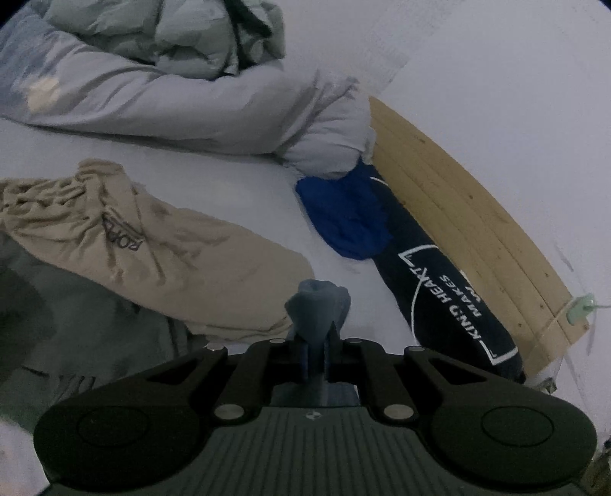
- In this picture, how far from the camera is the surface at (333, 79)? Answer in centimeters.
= 69.5
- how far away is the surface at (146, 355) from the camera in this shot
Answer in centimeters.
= 22.6
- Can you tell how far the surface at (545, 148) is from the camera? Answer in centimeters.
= 73.8
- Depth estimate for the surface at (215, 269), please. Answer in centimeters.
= 36.1
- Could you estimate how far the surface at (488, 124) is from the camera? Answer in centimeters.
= 90.2
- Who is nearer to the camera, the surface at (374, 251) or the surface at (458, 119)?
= surface at (374, 251)
